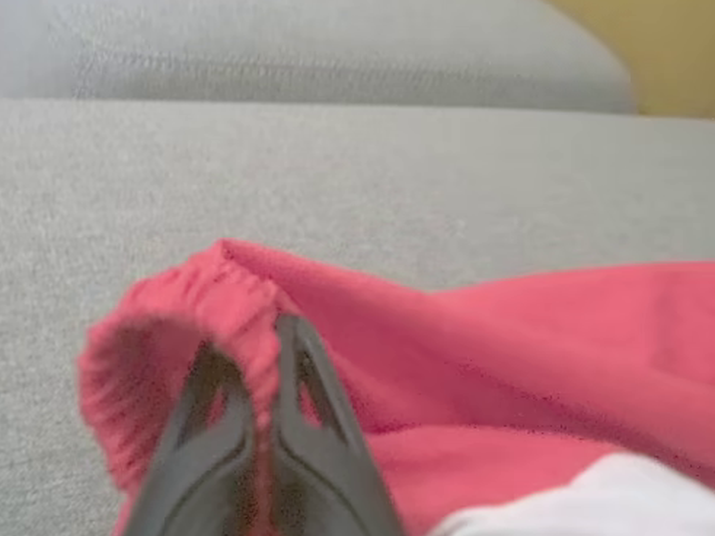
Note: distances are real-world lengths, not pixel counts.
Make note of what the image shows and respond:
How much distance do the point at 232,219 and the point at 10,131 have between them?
0.336 feet

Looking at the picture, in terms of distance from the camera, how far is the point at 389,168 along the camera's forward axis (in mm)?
309

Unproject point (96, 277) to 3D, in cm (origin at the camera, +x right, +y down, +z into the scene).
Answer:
(-7.6, 0.3, 20.1)

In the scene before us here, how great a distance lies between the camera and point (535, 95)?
2.063ft

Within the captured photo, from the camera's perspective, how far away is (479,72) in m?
0.597

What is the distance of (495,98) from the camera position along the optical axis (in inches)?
24.14

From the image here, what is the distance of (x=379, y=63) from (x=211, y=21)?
0.131m

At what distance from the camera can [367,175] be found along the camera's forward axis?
0.983 ft

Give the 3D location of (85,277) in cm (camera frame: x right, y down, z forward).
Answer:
(-7.9, 0.3, 20.0)

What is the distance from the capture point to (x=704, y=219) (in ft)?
1.133

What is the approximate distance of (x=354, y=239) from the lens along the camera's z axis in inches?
9.96

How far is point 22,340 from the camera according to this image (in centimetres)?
17.4

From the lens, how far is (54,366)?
171 mm

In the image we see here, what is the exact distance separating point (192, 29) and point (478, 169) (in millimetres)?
267

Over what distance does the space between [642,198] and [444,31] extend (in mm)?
314

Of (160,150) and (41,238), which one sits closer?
(41,238)

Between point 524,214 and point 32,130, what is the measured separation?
7.94 inches

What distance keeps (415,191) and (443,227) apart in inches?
1.09

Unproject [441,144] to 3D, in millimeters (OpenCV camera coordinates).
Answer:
(39, -58, 347)
